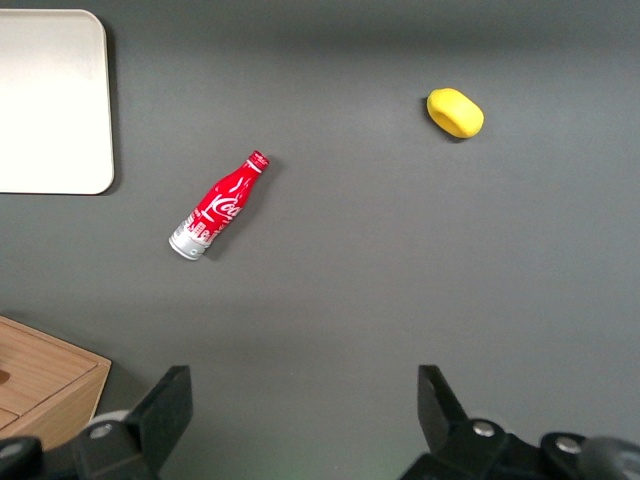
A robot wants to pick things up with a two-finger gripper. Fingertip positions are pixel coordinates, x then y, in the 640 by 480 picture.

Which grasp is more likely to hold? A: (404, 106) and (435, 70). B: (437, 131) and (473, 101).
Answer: B

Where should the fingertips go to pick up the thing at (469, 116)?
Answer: [[437, 132], [466, 95]]

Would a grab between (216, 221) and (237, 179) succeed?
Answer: No

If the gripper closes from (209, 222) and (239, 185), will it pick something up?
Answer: No

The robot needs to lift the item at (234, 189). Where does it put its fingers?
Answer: [[206, 187], [242, 220]]

